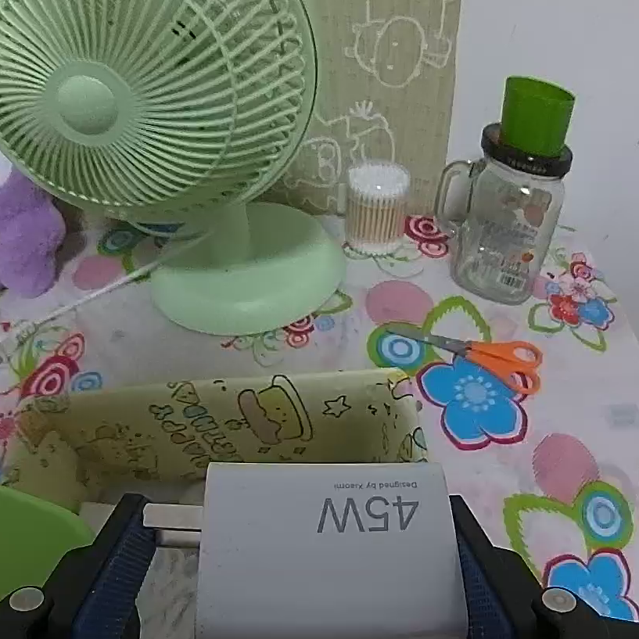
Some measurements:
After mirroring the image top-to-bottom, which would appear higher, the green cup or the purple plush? the purple plush
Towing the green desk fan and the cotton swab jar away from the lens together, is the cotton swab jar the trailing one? no
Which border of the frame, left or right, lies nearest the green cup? right
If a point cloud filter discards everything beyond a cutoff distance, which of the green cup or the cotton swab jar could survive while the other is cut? the green cup
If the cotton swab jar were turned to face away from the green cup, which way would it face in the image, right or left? left
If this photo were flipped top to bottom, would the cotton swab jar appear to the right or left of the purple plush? right
